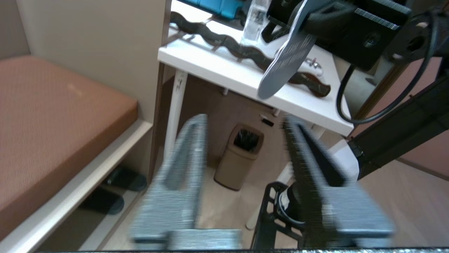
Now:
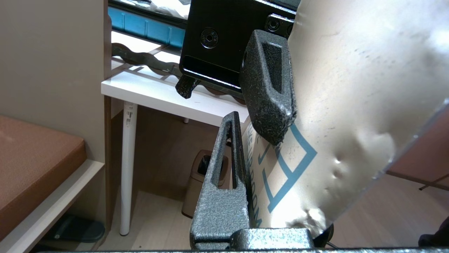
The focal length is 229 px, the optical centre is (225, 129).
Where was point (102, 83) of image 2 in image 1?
[159, 50]
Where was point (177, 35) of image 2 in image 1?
[229, 4]
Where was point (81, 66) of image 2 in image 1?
[142, 32]
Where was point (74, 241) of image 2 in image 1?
[122, 188]
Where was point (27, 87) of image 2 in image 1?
[94, 48]
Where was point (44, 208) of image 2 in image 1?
[104, 156]
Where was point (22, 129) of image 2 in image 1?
[88, 85]
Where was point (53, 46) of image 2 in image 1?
[119, 11]
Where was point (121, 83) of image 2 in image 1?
[176, 51]
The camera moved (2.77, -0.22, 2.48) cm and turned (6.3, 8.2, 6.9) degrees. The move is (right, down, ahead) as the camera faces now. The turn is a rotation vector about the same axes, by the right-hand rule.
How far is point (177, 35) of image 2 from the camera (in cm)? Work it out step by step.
Same point in image 1: (229, 4)
Lens distortion: small
Without the rotation = (229, 4) rotated by (-6.3, -8.2, -6.9) degrees = (184, 36)
Disparity in x = 184 − 177 = 7 px, too small to triangulate
Depth ≈ 97.0 cm
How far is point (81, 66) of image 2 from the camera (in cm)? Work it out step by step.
Same point in image 1: (142, 32)
Lens distortion: small
Without the rotation = (142, 32) rotated by (-6.3, -8.2, -6.9) degrees = (97, 68)
Disparity in x = 97 − 81 = 16 px
Pixels from centre = 97 − 225 = -128 px
Depth = (focal length × move right − pixels from centre × move ahead) / disparity = (229 × 2.77 − (-128) × 2.48) / 16 = (634.33 − (-317.44)) / 16 = 951.77 / 16 = 59.5 cm
